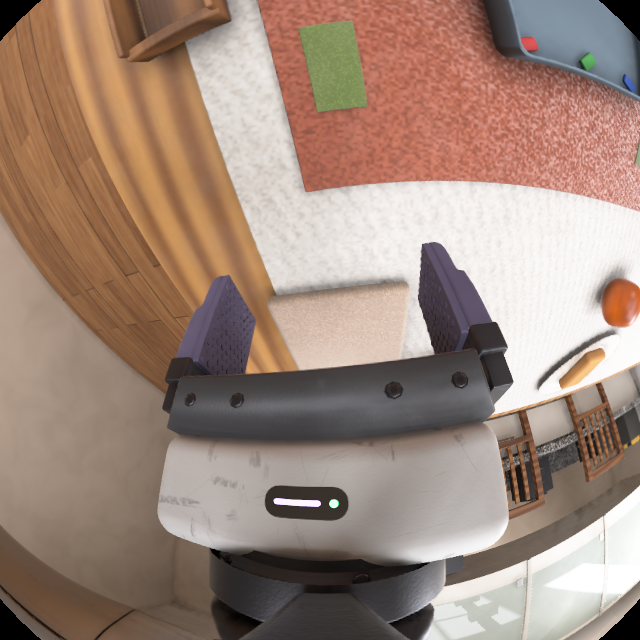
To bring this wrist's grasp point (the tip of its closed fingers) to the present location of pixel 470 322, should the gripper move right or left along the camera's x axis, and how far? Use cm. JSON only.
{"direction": "right", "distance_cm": 4.6}

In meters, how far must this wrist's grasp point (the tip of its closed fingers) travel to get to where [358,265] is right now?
0.135

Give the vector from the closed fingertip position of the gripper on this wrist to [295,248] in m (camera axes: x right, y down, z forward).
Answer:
(-0.028, -0.052, 0.110)

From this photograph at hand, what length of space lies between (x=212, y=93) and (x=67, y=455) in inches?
99.21

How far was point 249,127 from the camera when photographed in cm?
15.1

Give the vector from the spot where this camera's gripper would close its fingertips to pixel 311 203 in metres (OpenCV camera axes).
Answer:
(-0.011, -0.082, 0.074)

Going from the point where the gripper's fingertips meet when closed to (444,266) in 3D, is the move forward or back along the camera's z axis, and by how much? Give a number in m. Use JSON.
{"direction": "back", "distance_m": 0.036}

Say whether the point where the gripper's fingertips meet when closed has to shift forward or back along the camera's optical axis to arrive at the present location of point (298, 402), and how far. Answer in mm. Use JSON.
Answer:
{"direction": "back", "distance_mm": 66}

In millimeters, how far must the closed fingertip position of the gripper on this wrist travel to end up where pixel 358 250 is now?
126

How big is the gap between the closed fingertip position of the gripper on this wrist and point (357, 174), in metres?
0.111

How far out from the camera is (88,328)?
5.302 feet

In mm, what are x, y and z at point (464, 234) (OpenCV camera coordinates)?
(144, -85, 217)

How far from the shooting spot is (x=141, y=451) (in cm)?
197.3

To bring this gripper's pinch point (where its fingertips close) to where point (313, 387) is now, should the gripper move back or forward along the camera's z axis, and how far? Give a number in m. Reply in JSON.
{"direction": "back", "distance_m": 0.064}

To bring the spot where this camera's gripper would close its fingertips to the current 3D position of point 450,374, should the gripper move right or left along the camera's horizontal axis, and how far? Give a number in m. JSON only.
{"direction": "right", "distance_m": 0.030}

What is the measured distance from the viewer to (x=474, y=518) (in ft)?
0.116

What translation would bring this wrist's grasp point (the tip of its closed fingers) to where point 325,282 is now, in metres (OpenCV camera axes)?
(0.002, -0.023, 0.144)

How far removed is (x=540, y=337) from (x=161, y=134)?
610 mm

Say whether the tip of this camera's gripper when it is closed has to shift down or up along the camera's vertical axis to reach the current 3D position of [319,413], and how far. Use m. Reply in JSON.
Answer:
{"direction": "down", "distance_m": 0.041}

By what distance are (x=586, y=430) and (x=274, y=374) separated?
1.967 meters
